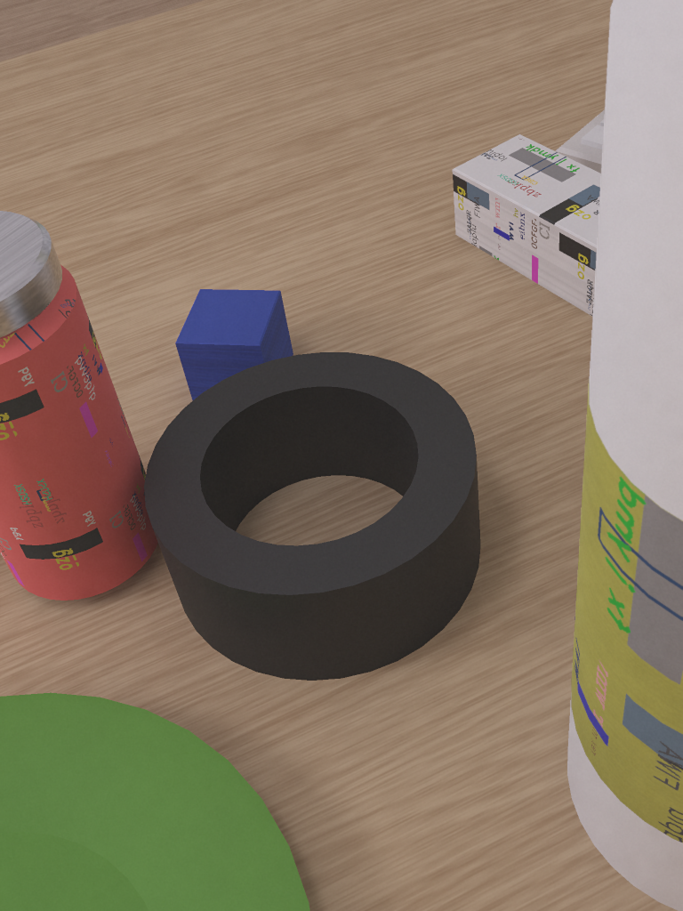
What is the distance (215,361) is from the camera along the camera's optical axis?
0.44 meters

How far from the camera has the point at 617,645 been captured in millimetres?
235

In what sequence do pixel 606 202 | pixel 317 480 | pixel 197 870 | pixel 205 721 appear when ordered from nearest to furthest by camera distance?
1. pixel 606 202
2. pixel 197 870
3. pixel 205 721
4. pixel 317 480

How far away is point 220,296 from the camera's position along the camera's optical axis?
0.46 meters

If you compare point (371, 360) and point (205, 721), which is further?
point (371, 360)

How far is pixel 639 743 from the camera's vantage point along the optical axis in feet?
0.82

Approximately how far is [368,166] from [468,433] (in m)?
0.27

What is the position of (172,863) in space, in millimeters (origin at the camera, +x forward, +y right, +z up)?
(310, -50, -120)

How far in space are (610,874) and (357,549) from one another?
11.9cm

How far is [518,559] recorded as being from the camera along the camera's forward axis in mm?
384

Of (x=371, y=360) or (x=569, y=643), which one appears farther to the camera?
(x=371, y=360)

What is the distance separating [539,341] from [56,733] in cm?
26.0

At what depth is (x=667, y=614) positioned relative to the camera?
211 mm

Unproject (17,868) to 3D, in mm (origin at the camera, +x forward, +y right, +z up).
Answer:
(320, -98, -125)

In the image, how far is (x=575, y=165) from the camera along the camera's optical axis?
1.617 feet

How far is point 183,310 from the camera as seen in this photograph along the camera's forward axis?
0.52 meters

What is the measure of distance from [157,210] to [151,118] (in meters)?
0.11

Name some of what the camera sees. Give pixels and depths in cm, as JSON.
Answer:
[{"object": "block", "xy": [231, 334], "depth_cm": 43.8}]
